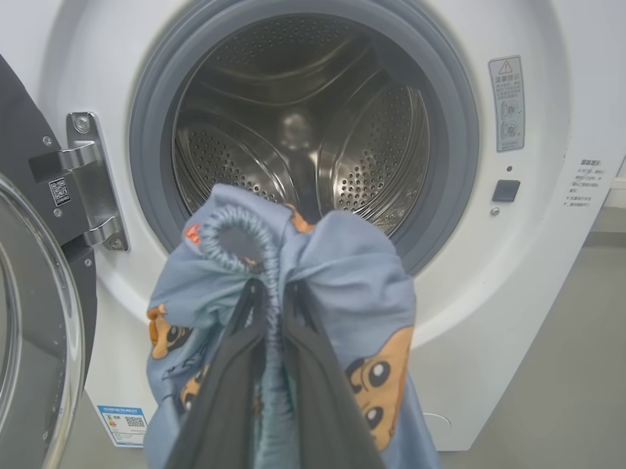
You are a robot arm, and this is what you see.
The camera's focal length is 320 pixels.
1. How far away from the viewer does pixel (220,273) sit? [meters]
0.097m.
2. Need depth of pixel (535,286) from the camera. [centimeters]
That's 36.5cm.
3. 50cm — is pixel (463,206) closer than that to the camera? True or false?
true
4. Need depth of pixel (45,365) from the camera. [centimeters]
It's 18.7cm away.
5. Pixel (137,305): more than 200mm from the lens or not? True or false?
true
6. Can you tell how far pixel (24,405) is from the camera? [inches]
The camera is 7.5in from pixel (24,405).
